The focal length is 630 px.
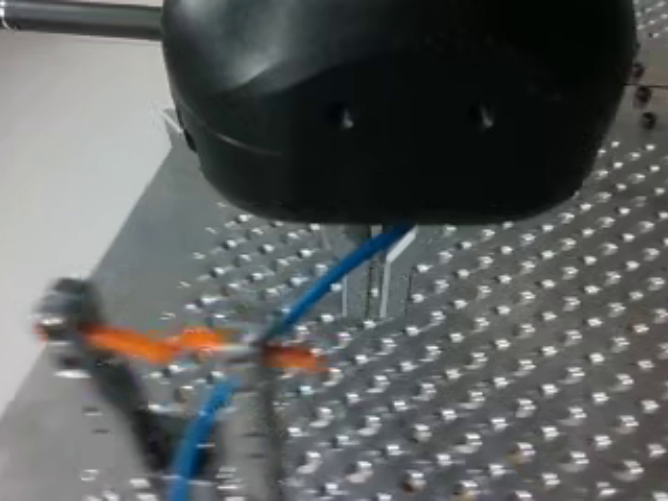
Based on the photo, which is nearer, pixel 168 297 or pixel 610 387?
pixel 610 387

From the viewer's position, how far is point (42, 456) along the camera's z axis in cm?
25.0

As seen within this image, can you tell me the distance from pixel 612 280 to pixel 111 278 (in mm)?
246

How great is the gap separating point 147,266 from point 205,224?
39 millimetres

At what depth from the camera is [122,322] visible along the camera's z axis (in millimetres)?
294

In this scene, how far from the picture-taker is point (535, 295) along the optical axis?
298 millimetres

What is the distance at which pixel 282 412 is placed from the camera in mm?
256

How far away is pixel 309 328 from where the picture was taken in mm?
283

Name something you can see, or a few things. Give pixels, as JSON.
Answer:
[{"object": "blue cable", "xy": [324, 287]}, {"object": "orange clip", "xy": [184, 343]}]

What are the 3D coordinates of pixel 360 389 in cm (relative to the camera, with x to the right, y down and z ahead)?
(1.1, 5.8, 26.2)

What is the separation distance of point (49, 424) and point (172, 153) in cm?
18.5

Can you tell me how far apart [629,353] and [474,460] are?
0.088m

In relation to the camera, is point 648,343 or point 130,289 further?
point 130,289

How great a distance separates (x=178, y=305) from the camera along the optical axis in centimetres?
29.8

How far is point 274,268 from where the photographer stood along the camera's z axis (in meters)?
0.314

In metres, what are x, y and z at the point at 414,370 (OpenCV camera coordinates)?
(0.034, 0.051, 0.270)

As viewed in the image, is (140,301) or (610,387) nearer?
(610,387)

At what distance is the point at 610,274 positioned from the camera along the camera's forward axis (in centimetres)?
30.8
